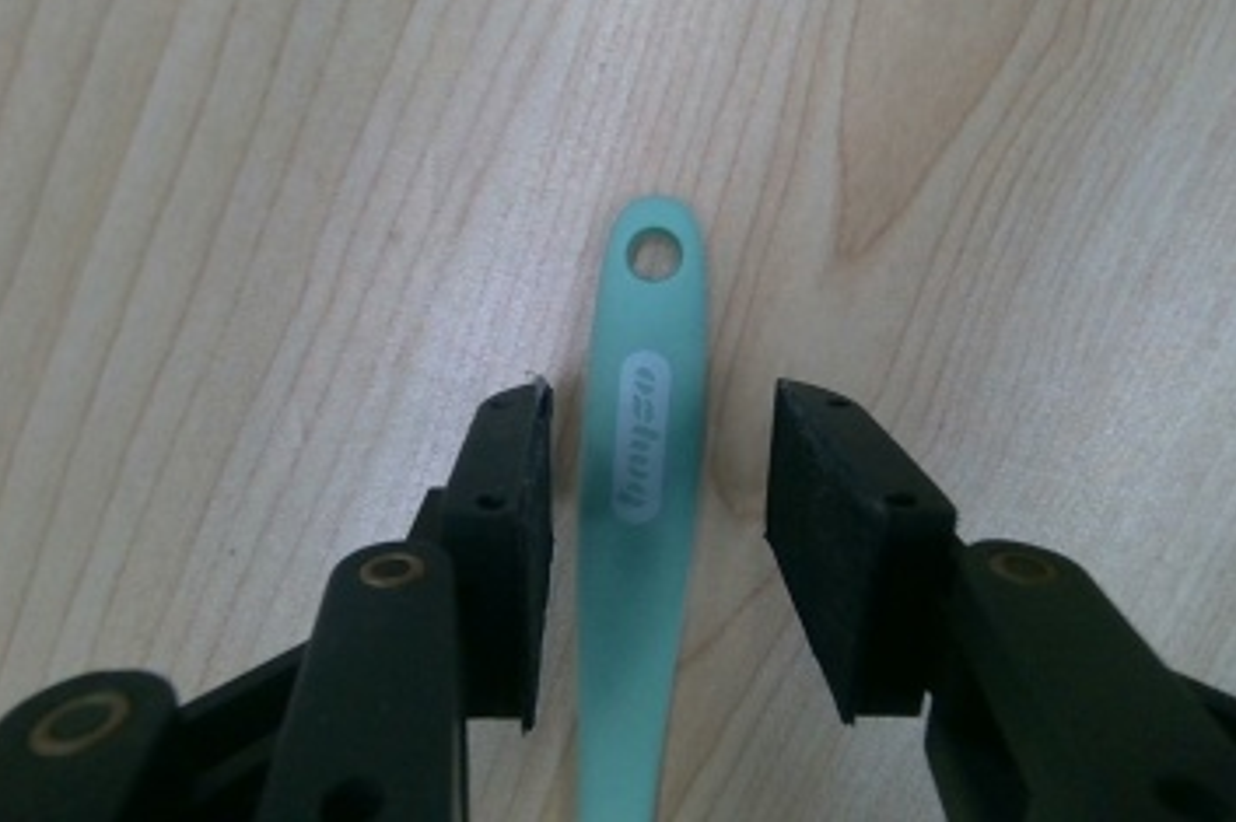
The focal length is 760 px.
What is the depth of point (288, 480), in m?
0.121
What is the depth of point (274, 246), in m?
0.118
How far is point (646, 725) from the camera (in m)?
0.116
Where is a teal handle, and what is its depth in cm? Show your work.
Pixel: (639, 491)
Edge pixels: (583, 506), (695, 512)
Span in pixels = √((695 - 583)² + (512 - 506)²) = 112 px
Real span ≈ 1.7 cm
Depth = focal length · real span / span in pixels = 760 · 1.7 / 112 = 11.5 cm
